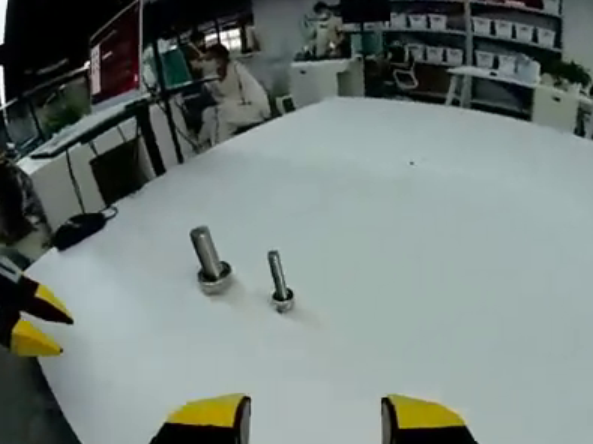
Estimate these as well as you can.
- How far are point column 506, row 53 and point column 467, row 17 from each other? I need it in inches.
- 30.1 inches
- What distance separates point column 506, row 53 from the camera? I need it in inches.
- 130.6 inches
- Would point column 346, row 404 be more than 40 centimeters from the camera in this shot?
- no
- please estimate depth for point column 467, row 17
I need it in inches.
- 134.8 inches
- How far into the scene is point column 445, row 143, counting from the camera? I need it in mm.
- 615 millimeters
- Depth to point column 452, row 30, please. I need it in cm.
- 366.8 centimeters
